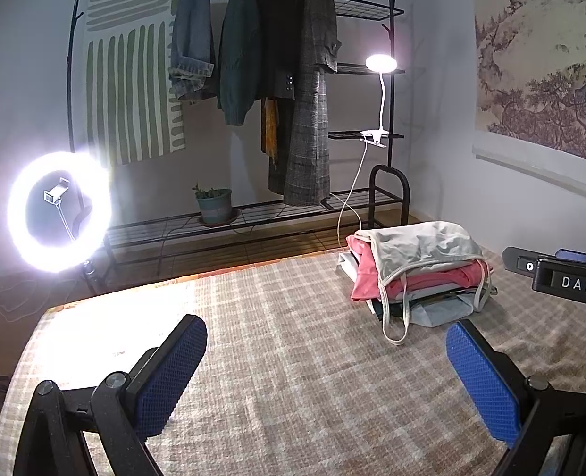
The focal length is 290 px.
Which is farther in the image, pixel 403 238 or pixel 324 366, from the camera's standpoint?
pixel 403 238

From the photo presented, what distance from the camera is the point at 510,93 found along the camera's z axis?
0.846 metres

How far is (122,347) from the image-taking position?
43.9 centimetres

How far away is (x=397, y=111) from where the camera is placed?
1.584 meters

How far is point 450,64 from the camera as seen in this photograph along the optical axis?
1.140 m

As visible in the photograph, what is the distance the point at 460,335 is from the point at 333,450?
0.906 ft

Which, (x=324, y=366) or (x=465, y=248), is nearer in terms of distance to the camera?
(x=324, y=366)

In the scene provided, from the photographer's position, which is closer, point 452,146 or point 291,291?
point 291,291

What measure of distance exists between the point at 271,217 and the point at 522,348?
1.042 meters

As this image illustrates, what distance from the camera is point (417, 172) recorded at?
1.655 meters

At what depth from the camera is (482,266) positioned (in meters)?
0.465

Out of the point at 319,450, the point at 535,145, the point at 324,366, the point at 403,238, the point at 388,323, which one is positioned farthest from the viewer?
the point at 535,145

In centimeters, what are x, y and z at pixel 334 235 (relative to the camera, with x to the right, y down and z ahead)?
(21.6, -1.5, 152.0)

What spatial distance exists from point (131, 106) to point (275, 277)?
0.870 meters

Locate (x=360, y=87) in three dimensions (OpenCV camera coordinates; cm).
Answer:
(37.1, -86.5, 148.1)

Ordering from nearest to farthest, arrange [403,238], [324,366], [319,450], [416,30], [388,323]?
1. [319,450]
2. [324,366]
3. [388,323]
4. [403,238]
5. [416,30]

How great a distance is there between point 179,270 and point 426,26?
1.847m

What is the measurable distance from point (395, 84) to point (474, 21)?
0.679 meters

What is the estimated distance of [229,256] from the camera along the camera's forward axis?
1.367 metres

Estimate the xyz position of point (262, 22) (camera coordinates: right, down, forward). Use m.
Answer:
(-0.123, -0.718, 0.776)

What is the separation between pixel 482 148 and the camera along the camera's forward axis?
1.099 metres

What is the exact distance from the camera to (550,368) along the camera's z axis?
0.290m

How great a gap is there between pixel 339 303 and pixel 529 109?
1079mm
